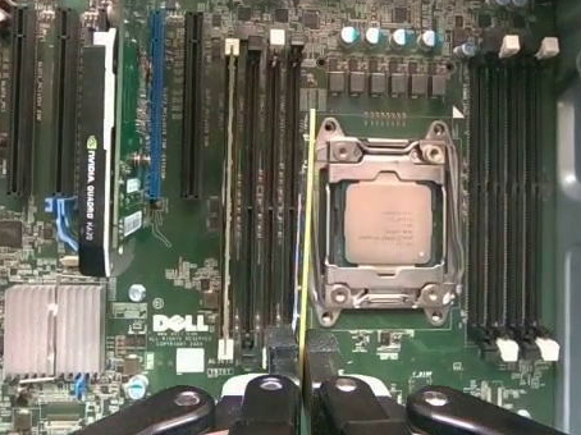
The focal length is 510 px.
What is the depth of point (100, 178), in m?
0.178
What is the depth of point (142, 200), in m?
0.220
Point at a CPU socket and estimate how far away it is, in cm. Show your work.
Pixel: (384, 204)
Edge pixels: (385, 139), (387, 308)
Size in pixels = √((387 − 385)² + (308 − 139)²) = 169 px
Physical size ≈ 8.3 cm
Depth = focal length × physical size ÷ size in pixels = 510 × 8.3 ÷ 169 = 25.0 cm
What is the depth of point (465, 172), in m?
0.259
